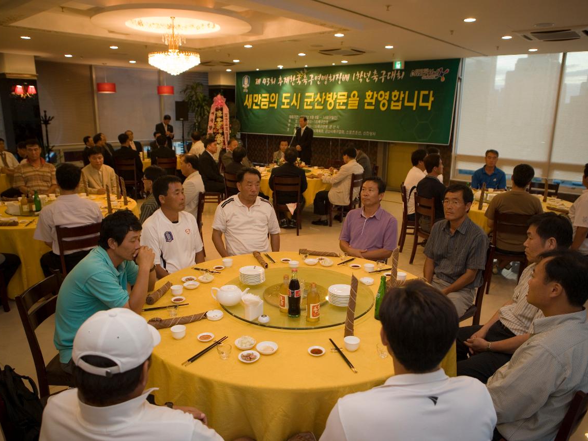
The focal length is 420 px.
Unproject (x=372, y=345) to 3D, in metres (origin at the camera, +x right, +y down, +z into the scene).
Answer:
(0.36, 0.58, 1.95)

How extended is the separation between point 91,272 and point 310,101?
32.7 feet

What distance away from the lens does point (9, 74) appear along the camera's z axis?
9.63m

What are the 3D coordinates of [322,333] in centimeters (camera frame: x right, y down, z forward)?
(14, 55, 205)

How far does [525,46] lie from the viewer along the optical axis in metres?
6.81

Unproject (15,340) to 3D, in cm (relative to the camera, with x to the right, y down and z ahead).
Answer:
(-226, 98, 343)

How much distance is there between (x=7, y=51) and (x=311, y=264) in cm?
988

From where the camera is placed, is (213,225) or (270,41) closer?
(213,225)

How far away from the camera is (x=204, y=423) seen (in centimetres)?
157

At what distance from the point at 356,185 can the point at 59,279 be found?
5001 mm

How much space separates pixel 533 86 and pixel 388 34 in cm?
362

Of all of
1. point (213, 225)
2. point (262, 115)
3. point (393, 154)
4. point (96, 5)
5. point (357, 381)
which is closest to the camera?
point (357, 381)

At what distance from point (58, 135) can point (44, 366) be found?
11.1m

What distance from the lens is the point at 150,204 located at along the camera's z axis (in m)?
4.09

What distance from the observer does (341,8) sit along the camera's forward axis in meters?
4.79

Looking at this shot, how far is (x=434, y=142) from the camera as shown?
9117 mm

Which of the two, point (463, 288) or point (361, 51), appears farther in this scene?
point (361, 51)

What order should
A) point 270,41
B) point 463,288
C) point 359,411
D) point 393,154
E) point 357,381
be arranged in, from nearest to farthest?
point 359,411 < point 357,381 < point 463,288 < point 270,41 < point 393,154

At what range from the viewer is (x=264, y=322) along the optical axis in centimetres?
211

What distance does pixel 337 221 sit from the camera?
7588mm

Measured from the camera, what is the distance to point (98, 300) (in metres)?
2.21

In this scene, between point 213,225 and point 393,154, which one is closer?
point 213,225

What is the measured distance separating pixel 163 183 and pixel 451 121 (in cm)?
746
